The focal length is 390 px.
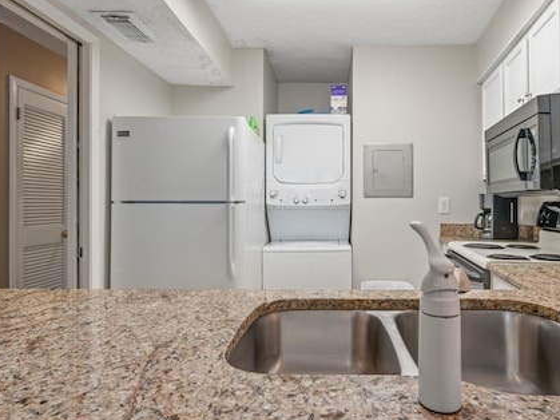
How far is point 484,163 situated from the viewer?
2749 mm

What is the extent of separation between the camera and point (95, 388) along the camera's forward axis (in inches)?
22.4

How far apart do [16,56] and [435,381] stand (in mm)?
4011

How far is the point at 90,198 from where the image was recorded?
2357 mm

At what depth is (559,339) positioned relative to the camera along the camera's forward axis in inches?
33.3

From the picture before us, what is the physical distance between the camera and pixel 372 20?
2.74 metres

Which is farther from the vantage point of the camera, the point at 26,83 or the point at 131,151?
the point at 26,83

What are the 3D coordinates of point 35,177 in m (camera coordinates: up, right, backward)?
(0.27, -2.01, -3.56)

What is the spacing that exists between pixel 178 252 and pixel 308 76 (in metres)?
2.40

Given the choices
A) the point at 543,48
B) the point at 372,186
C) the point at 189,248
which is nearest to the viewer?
the point at 543,48

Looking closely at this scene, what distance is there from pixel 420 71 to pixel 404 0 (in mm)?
761

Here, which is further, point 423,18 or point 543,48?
point 423,18

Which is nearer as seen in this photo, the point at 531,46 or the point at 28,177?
the point at 531,46

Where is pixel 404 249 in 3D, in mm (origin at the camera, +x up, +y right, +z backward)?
(-324, 1028, -3109)

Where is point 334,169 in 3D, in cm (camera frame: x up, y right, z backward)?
(34, 47, -323)

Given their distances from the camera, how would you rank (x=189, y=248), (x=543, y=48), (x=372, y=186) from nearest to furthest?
1. (x=543, y=48)
2. (x=189, y=248)
3. (x=372, y=186)

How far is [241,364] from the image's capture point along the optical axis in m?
0.90

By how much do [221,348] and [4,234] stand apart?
3.25 m

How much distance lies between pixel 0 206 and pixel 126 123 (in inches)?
60.8

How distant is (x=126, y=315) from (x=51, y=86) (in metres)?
3.55

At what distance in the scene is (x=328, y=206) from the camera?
10.8ft

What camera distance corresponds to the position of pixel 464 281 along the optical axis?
0.59m

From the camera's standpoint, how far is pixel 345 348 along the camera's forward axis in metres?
1.01
